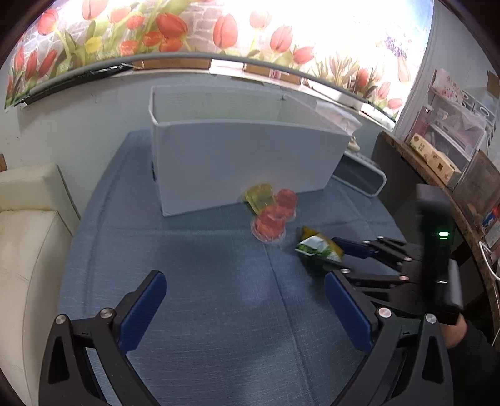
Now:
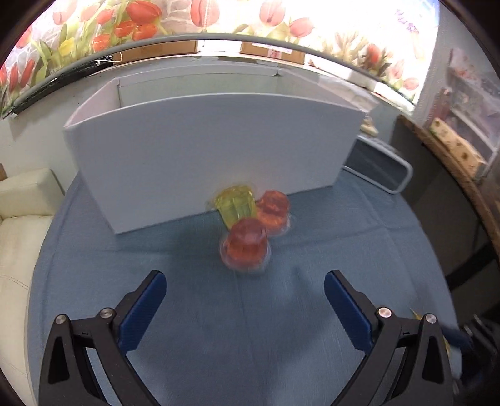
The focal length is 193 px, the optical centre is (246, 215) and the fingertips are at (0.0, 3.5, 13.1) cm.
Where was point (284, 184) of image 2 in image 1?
[293, 185]
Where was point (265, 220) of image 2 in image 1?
[280, 210]
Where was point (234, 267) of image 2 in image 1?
[262, 240]
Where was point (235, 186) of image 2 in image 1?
[260, 184]
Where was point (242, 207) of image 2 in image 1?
[265, 199]
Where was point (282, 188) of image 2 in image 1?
[292, 188]
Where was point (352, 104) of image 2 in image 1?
[341, 129]
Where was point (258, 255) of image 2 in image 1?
[278, 232]
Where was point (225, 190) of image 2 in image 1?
[253, 187]
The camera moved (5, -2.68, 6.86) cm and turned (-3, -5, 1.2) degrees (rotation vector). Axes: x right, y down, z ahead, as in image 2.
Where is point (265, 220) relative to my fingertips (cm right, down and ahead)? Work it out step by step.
In image 1: (280, 210)
Lens distortion: small
Without the rotation = (280, 210) rotated by (3, 5, -1.2) degrees = (298, 199)
Parallax in x = 298 - 265 = 33 px
Pixels from centre = 298 - 246 = 52 px
Depth = (focal length * move right - pixels from centre * move ahead) / parallax = (193 * 5 - 52 * 6.86) / 33 = (965 - 356.72) / 33 = 608.28 / 33 = 18.4 cm
Right of the camera = (x - centre x) * depth / focal length = (265 - 246) * 18.4 / 193 = 1.8 cm
Down from the camera = (y - centre y) * depth / focal length = (220 - 215) * 18.4 / 193 = 0.5 cm
Offset = (right, down, depth) - fingertips = (1.8, 0.5, 18.4) - (0.0, 3.5, 13.1) = (1.8, -3.0, 5.3) cm
Between the fingers? no
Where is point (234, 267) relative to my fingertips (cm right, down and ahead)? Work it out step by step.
In image 1: (262, 240)
Lens distortion: small
Without the rotation = (262, 240) rotated by (3, 5, -1.2) degrees = (279, 229)
Parallax in x = 279 - 234 = 45 px
Pixels from centre = 279 - 246 = 33 px
Depth = (focal length * move right - pixels from centre * move ahead) / parallax = (193 * 5 - 33 * 6.86) / 45 = (965 - 226.38) / 45 = 738.62 / 45 = 16.4 cm
Right of the camera = (x - centre x) * depth / focal length = (234 - 246) * 16.4 / 193 = -1.0 cm
Down from the camera = (y - centre y) * depth / focal length = (267 - 215) * 16.4 / 193 = 4.4 cm
Offset = (right, down, depth) - fingertips = (-1.0, 4.4, 16.4) - (0.0, 3.5, 13.1) = (-1.0, 0.9, 3.3) cm
Between the fingers? no
